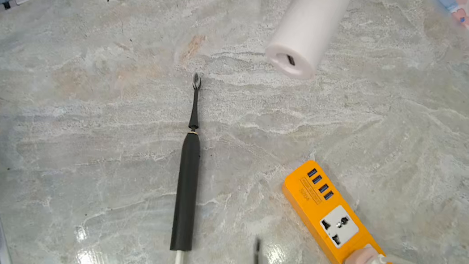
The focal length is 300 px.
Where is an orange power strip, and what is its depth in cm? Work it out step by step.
Position in the image: (335, 227)
Opposite edges: (321, 247), (360, 220)
Apparent size = √((360 − 321)² + (247 − 220)²) = 47 px
Actual size ≈ 5.4 cm
Depth = focal length × actual size ÷ apparent size = 300 × 5.4 ÷ 47 = 34.5 cm
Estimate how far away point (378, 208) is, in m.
0.39
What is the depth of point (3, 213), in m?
0.36
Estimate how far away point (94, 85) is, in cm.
43.1
